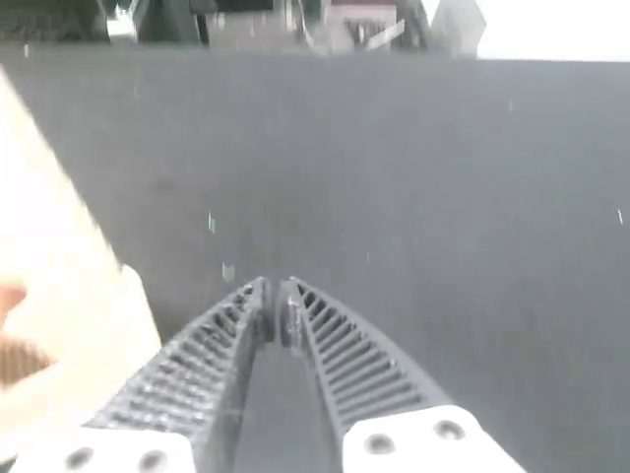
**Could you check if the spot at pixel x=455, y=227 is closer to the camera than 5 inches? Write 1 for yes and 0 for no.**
0

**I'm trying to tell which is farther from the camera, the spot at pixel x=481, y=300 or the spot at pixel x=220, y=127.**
the spot at pixel x=220, y=127

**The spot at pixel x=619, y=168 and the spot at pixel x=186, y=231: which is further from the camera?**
the spot at pixel x=619, y=168

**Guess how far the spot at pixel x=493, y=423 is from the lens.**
8.6 inches

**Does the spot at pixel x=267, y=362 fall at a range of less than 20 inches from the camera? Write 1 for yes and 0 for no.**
1

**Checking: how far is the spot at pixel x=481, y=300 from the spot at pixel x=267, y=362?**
4.9 inches

